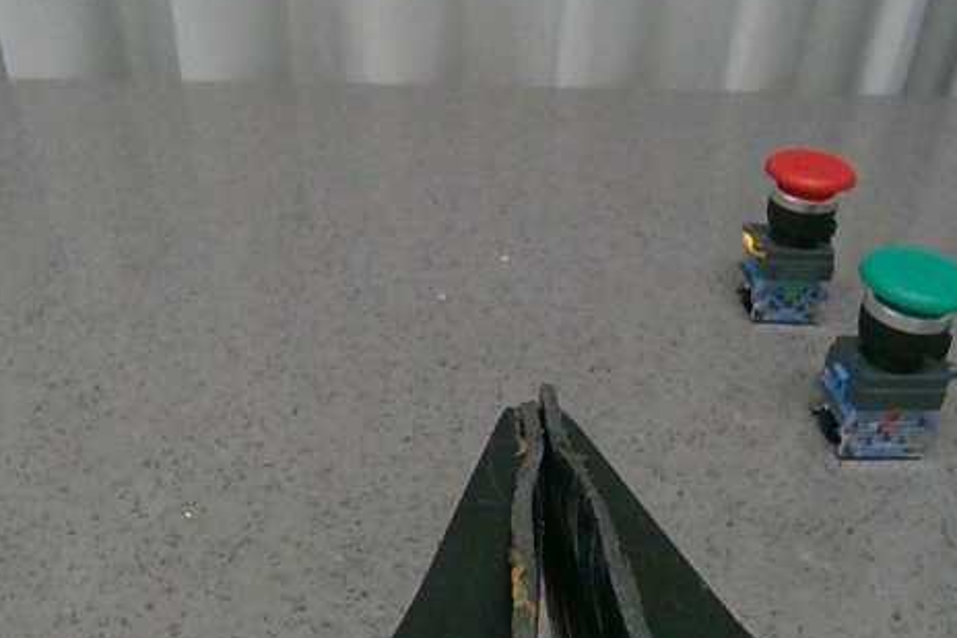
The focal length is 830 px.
Query: Does the red-capped button at (x=809, y=174) measure less than 1 centimeter from side to side?
Result: nope
Query: Can you tell me whether the red-capped button at (x=809, y=174) or the green-capped button at (x=914, y=279) is closer to the camera?
Result: The green-capped button.
